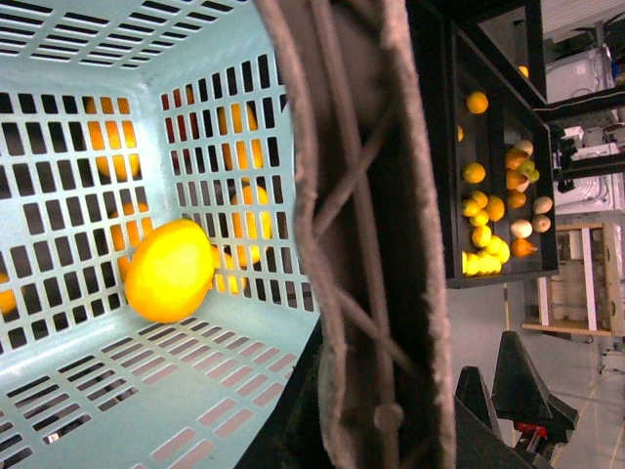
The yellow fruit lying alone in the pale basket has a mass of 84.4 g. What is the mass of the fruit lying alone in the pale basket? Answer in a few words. 84.4 g
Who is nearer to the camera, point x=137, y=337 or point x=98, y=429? point x=98, y=429
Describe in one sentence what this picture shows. A robot or hand-held gripper is above a pale plastic basket with a single yellow fruit in it, while a dark crate of assorted fruit sits off to the right.
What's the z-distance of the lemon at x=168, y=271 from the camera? 0.291 m
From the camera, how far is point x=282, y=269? 0.292 m
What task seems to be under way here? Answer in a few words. Moving fruit between containers
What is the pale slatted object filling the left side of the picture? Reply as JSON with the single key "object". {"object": "plastic basket"}
